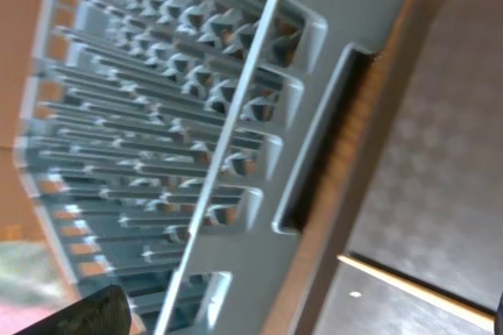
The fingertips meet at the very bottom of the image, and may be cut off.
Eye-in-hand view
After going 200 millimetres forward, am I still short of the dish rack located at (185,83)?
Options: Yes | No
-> Yes
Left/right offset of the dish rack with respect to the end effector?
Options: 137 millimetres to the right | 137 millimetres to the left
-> 137 millimetres to the left
